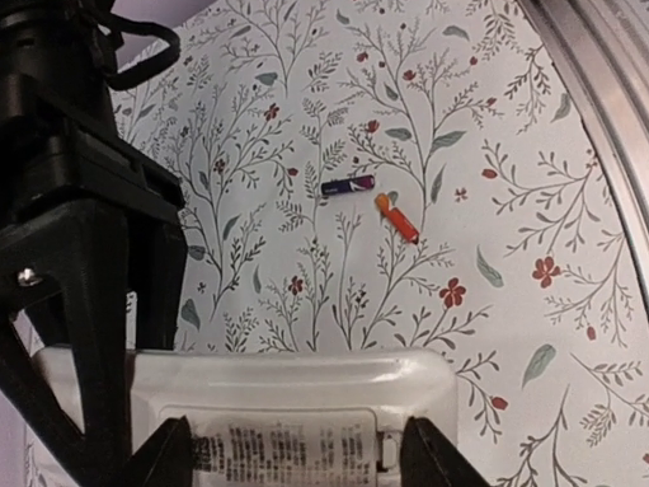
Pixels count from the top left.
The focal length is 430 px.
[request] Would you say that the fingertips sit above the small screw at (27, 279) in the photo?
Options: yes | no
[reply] no
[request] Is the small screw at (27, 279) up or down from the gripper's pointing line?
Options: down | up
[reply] up
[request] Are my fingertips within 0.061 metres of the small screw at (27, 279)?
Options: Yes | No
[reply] No
